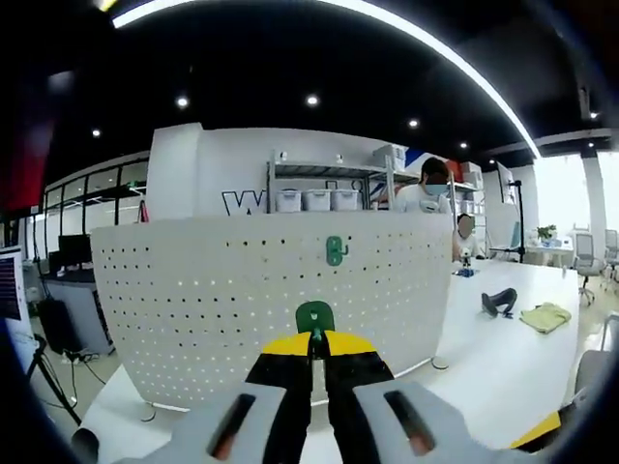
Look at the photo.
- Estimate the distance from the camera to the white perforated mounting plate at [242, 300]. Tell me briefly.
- That's 10.5 inches.
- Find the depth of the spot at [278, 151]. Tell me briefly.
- 104.2 inches or so.
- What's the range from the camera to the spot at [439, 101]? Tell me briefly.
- I'd say 85.6 inches.
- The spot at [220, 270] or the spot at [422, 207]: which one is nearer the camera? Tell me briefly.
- It's the spot at [220, 270].
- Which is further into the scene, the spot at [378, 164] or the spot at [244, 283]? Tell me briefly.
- The spot at [378, 164], I'd say.
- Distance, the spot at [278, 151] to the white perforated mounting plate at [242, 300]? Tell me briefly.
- It's about 107.5 inches.
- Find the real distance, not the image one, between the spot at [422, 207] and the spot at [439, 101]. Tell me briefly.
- Approximately 89.1 inches.
